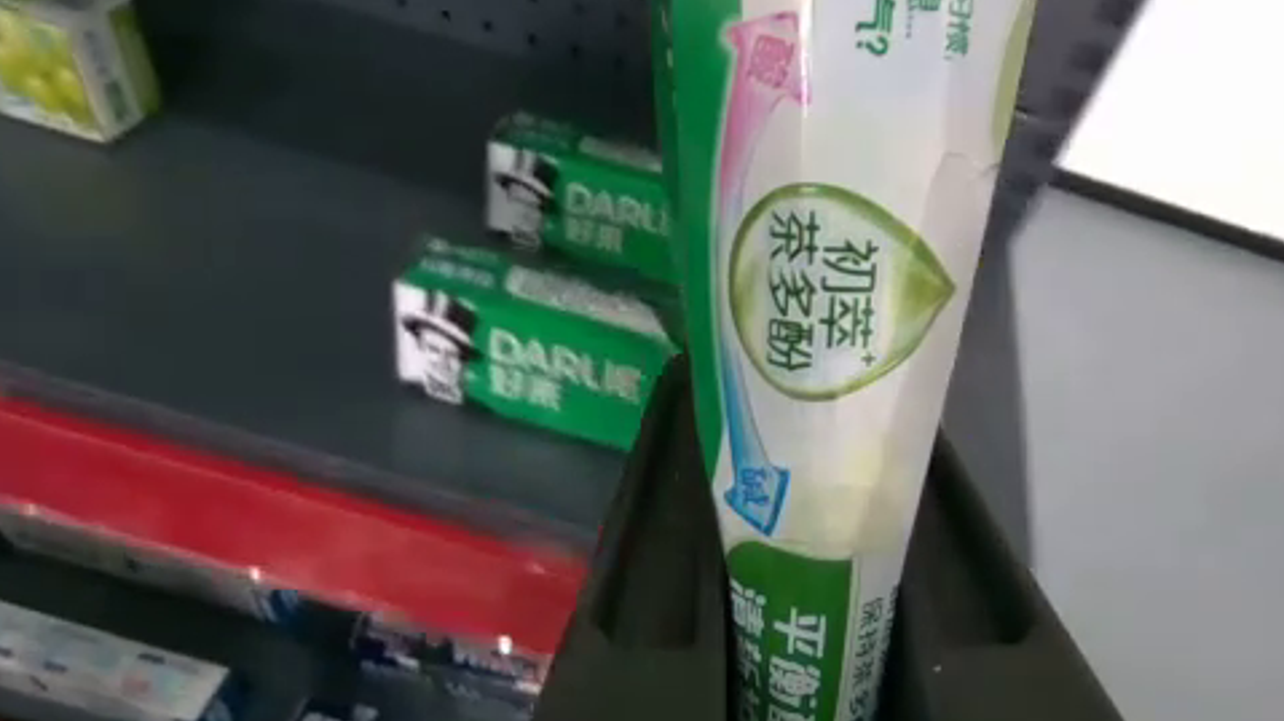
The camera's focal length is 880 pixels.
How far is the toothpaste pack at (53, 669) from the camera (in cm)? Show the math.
Actual span ≈ 5.6 cm
Opposite edges: (45, 698), (66, 623)
Span in the image = sqrt((66 - 45)^2 + (698 - 623)^2) = 78 px
Depth = focal length * actual span / span in the image = 880 * 5.6 / 78 = 63.2 cm
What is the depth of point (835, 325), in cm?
6.1
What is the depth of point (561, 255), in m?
0.375
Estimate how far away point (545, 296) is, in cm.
28.9
